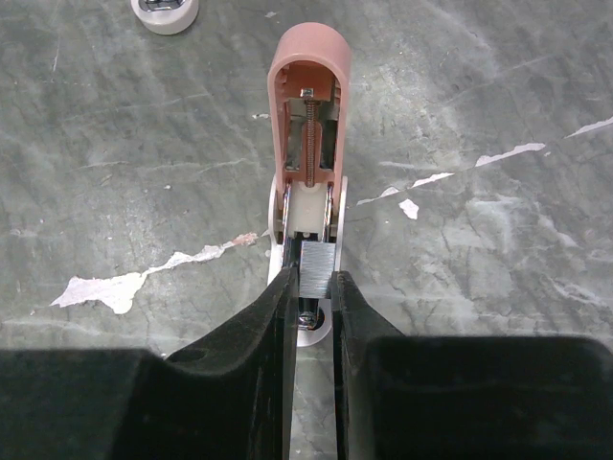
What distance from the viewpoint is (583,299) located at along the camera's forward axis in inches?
6.29

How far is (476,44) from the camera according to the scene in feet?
0.575

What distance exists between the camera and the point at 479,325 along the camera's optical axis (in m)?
0.162

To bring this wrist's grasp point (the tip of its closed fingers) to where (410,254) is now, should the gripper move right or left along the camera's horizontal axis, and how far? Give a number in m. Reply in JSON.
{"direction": "right", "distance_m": 0.039}

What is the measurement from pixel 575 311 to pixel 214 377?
166 mm

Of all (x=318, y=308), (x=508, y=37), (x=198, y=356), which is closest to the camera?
(x=198, y=356)

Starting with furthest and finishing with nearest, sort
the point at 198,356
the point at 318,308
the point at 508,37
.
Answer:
the point at 508,37
the point at 318,308
the point at 198,356

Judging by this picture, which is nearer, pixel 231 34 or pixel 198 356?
pixel 198 356

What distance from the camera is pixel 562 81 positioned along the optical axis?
0.170 meters

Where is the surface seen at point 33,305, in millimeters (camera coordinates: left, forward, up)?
(112, 177, -31)

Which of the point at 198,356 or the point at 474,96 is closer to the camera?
the point at 198,356

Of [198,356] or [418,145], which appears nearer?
[198,356]

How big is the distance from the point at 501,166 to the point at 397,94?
0.054 meters

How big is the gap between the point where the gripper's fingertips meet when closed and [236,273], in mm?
40

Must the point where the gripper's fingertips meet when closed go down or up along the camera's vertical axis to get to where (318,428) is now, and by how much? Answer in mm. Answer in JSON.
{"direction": "down", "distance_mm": 60}

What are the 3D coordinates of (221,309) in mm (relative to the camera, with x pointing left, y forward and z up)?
(34, 171, -32)

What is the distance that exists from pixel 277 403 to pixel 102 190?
134 millimetres

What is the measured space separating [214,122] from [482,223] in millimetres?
121

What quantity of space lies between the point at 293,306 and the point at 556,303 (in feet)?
0.364

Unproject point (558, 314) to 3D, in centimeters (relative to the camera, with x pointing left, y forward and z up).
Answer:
(-10.2, 16.0, -3.4)

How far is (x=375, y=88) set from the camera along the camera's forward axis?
0.176 meters

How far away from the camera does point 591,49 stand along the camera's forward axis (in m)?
0.171

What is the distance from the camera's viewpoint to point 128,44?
0.188 m

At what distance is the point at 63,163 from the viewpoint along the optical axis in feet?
0.603

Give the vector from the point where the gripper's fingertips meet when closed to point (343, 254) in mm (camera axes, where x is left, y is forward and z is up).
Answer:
(-11, 20, 8)

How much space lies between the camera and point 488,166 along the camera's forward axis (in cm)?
16.9

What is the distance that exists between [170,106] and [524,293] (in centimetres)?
16.8
